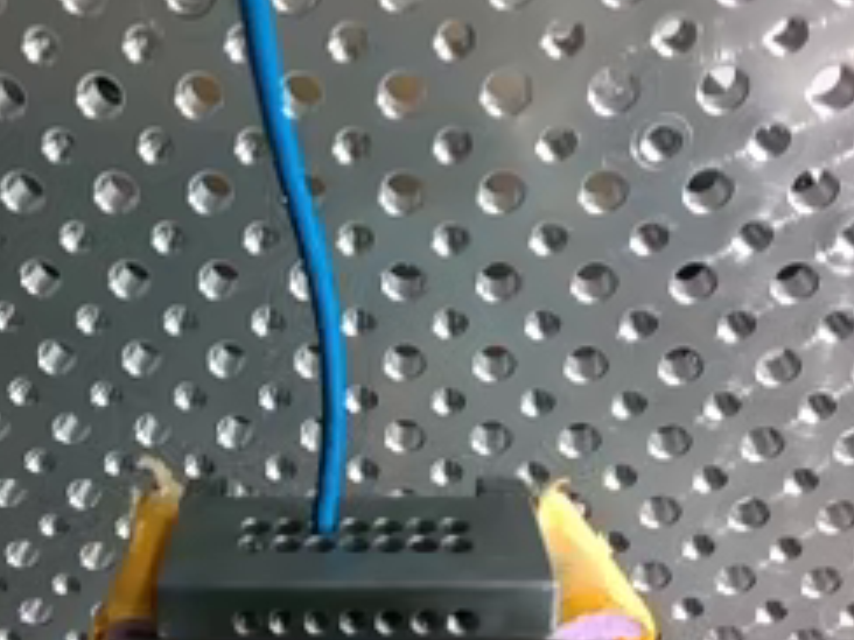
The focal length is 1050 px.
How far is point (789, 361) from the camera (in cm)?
23.1
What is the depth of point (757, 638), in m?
0.27
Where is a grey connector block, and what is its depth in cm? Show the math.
Position in the image: (428, 571)
Edge pixels: (165, 562), (546, 558)
Size in the image = √((546 - 165)² + (562 - 558)²) = 381 px
True size ≈ 4.3 cm
Distance from the camera = focal length × true size / size in the image = 1050 × 4.3 / 381 = 11.9 cm
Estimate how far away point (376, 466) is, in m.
0.26
